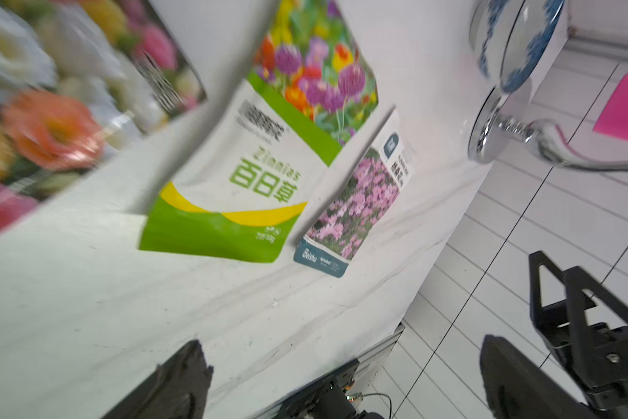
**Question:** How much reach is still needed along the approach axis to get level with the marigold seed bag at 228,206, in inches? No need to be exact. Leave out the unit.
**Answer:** 4

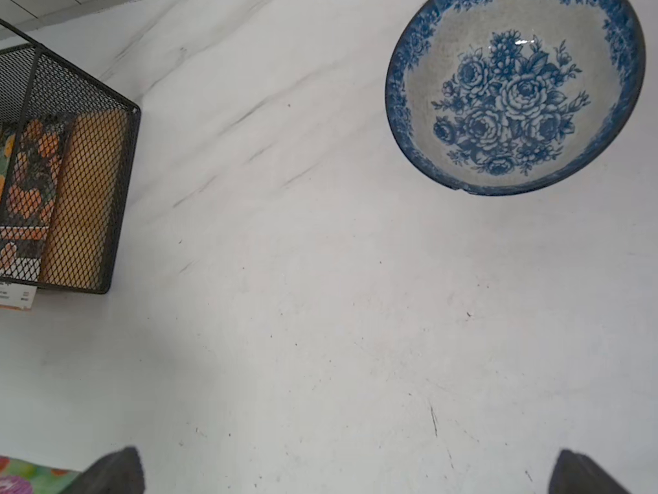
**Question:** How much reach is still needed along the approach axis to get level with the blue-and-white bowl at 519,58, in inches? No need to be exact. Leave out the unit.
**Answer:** 8

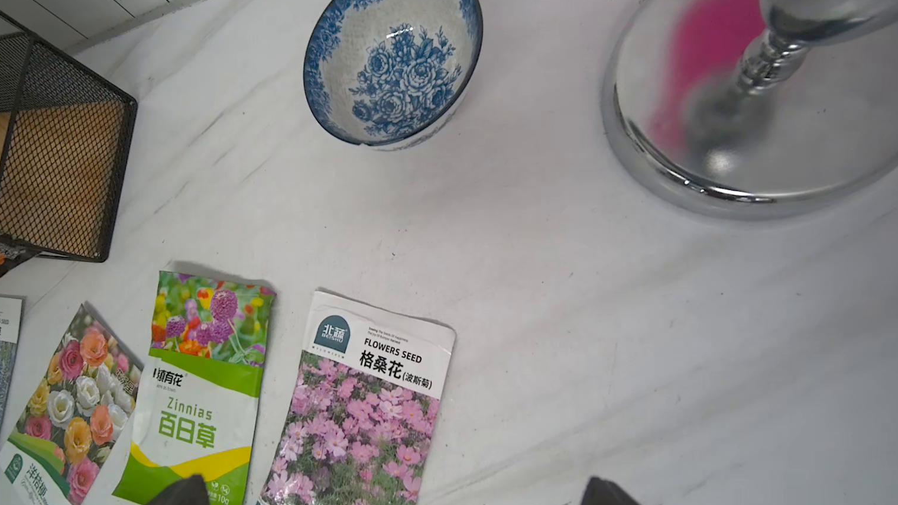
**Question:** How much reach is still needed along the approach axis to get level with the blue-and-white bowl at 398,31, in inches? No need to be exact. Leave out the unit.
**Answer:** 11

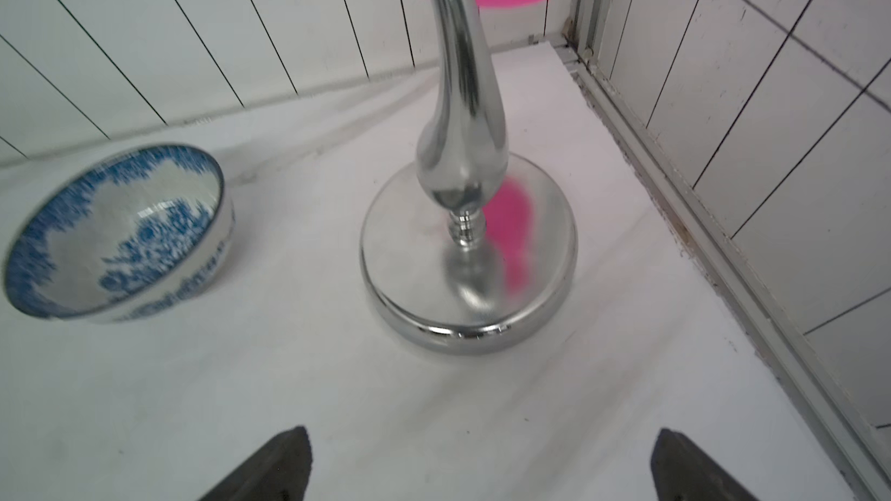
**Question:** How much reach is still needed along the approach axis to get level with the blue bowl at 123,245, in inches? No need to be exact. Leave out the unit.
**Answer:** 6

